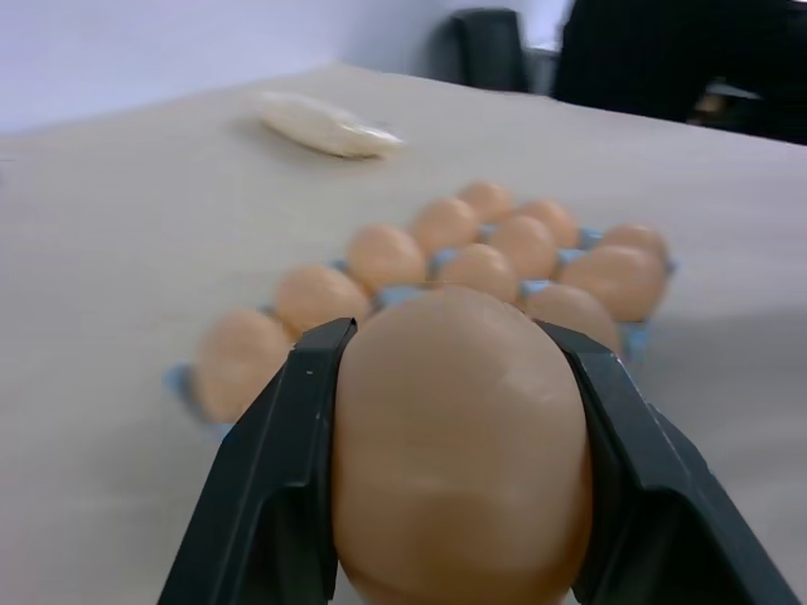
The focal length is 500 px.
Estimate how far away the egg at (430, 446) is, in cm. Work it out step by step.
Actual size: about 3.4 cm
Edges: (336, 446), (586, 446)
Size in pixels = 586 - 336 = 250 px
Distance from the camera = focal length * actual size / size in pixels = 500 * 3.4 / 250 = 6.8 cm
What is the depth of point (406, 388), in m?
0.07
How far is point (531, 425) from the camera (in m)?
0.06
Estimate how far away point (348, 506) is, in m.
0.06
